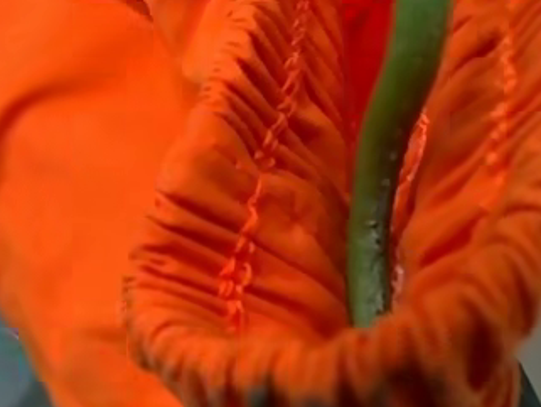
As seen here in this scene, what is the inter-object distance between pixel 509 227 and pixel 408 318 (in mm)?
18

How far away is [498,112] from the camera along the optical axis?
8.9cm

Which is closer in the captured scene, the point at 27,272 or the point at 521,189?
the point at 521,189

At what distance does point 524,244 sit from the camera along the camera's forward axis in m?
0.081

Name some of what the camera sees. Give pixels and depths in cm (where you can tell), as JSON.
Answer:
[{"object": "hanger wire", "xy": [398, 92]}, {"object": "gathered waistband", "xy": [305, 363], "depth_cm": 7.5}]

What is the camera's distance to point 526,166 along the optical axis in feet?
0.280

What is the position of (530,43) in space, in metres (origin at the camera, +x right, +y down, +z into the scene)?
(0.035, -0.022, 0.088)

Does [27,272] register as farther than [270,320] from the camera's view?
Yes

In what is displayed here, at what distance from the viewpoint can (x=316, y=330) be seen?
0.282 ft

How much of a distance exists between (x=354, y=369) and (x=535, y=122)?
0.134 feet

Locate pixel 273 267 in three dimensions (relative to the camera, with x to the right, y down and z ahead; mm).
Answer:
(0, 8, 83)

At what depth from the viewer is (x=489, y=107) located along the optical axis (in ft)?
0.292

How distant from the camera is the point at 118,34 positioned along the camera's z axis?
19.5cm

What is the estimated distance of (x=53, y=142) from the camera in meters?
0.189

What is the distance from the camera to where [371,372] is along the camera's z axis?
0.239ft

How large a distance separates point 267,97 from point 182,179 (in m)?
0.017
